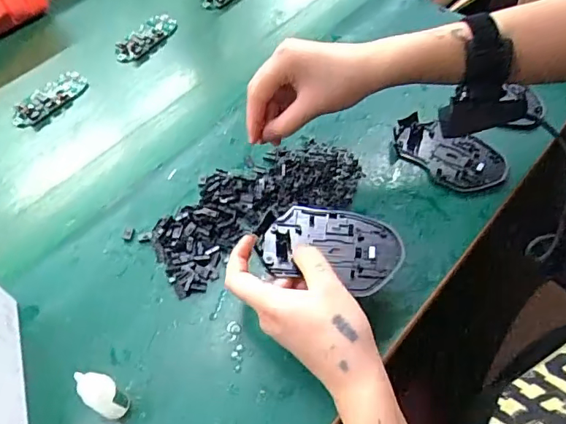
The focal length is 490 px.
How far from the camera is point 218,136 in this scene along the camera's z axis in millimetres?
549

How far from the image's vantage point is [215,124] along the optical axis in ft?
1.826

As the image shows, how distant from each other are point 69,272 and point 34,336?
2.53 inches

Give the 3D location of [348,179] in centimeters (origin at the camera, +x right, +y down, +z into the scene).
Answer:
(6.7, -3.3, 49.9)

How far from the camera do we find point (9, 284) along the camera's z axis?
0.463 metres

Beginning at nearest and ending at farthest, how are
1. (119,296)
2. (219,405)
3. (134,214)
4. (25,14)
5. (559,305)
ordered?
(219,405) < (119,296) < (134,214) < (559,305) < (25,14)

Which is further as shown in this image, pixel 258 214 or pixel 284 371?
pixel 258 214

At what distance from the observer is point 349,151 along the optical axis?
52.3 cm

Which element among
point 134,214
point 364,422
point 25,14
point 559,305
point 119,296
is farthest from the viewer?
point 25,14

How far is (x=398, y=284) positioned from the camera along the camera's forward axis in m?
0.435

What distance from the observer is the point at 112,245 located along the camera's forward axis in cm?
46.7

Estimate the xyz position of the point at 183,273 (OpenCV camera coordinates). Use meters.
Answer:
(-0.090, 0.055, 0.443)

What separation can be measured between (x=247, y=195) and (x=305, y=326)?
0.573 feet

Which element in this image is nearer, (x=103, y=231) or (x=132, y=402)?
(x=132, y=402)

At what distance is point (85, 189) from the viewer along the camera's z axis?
1.672 feet

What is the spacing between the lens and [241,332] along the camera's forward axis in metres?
0.416

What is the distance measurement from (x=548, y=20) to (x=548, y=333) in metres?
0.339

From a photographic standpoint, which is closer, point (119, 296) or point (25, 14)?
point (119, 296)

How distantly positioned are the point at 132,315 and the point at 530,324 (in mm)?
436

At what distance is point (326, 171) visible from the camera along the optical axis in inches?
19.75

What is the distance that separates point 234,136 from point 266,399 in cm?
28.1

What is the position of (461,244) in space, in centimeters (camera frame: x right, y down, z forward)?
(16.4, 3.0, 45.4)

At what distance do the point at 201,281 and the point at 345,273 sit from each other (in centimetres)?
13.2
